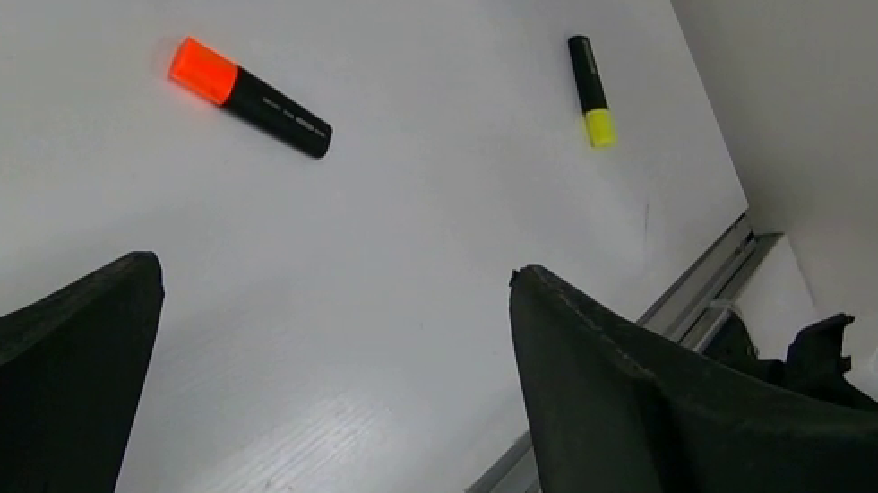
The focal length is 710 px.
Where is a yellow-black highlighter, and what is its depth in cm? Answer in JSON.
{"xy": [593, 101], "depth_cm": 63.5}
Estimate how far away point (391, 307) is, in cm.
45.1
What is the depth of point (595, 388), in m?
0.097
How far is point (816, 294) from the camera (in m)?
0.856
